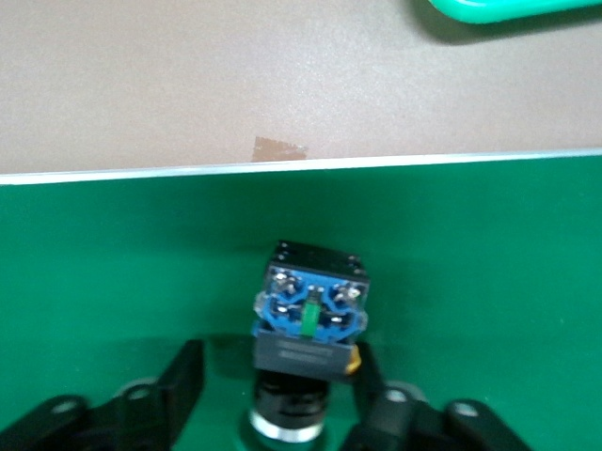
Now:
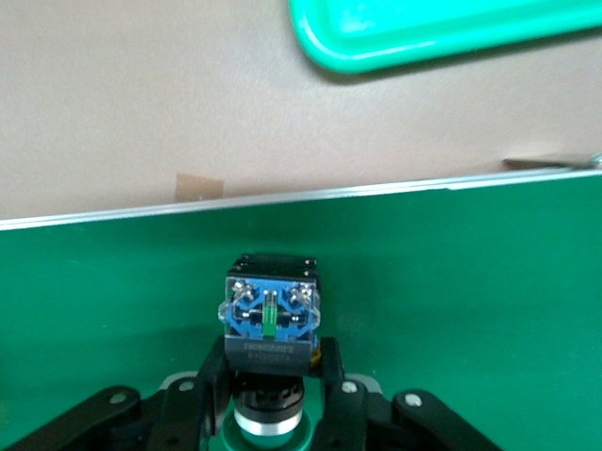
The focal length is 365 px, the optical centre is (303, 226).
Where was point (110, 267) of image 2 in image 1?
[200, 227]
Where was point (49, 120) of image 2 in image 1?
[121, 70]
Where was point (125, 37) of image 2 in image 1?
out of view
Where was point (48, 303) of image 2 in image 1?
[124, 266]
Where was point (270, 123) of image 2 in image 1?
[366, 84]
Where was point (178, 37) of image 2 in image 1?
out of view
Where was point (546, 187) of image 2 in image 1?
out of view
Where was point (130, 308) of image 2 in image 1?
[217, 278]
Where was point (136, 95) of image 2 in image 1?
[219, 45]
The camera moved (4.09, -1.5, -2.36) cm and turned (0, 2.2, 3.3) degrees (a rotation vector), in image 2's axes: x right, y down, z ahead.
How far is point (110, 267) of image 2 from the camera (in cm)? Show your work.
Match in image 1: (200, 227)
Lens distortion: small
Without the rotation = (200, 227) rotated by (0, -2.2, -3.3) degrees = (185, 233)
Disparity in x = 185 - 110 = 75 px
Pixels from centre = 185 - 303 = -118 px
Depth = (focal length · move right - pixels from centre · move ahead) / disparity = (365 · 4.09 - (-118) · (-2.36)) / 75 = (1492.85 - 278.48) / 75 = 1214.37 / 75 = 16.2 cm
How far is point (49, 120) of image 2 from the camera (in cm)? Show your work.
Match in image 1: (121, 70)
Lens distortion: small
Without the rotation = (121, 70) rotated by (0, -2.2, -3.3) degrees = (94, 78)
Disparity in x = 94 - 49 = 45 px
Pixels from centre = 94 - 303 = -209 px
Depth = (focal length · move right - pixels from centre · move ahead) / disparity = (365 · 4.09 - (-209) · (-2.36)) / 45 = (1492.85 - 493.24) / 45 = 999.61 / 45 = 22.2 cm
